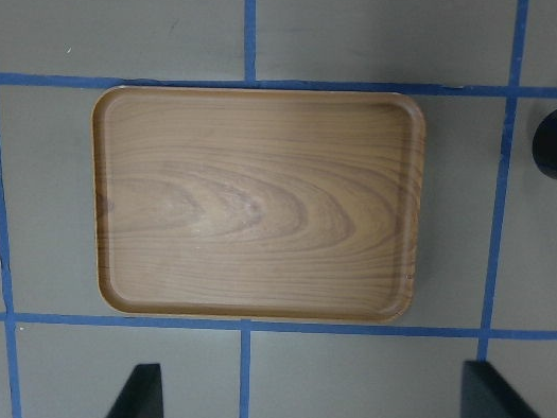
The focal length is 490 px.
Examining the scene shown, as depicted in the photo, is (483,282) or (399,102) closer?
(399,102)

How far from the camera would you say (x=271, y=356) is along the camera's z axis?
1.682ft

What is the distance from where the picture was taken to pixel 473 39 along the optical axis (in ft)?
1.46

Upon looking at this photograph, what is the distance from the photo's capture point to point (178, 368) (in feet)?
1.69

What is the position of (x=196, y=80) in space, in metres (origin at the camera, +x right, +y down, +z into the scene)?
(-0.076, -0.120, 0.453)

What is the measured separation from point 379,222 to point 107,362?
31.5cm

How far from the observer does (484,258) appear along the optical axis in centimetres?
48.9

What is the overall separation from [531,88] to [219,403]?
1.445 feet

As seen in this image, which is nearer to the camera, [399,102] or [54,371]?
[399,102]

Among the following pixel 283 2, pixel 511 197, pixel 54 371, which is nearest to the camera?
pixel 283 2

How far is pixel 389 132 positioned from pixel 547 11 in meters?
0.17

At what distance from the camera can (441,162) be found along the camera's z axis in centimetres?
46.8

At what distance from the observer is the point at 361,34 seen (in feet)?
1.45

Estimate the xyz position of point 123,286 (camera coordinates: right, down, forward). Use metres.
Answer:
(-0.156, 0.078, 0.494)

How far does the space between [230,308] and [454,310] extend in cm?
22.6

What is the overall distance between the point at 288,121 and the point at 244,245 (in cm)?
12.8

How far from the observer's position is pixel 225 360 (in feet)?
1.69

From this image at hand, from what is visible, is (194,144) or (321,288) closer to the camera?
(194,144)

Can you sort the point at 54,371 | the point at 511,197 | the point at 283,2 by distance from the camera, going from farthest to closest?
1. the point at 54,371
2. the point at 511,197
3. the point at 283,2

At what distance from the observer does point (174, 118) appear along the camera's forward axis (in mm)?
458

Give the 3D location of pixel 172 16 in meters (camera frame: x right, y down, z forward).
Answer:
(-0.097, -0.175, 0.441)

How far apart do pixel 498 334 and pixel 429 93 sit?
25.5 centimetres

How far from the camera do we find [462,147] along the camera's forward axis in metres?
0.47
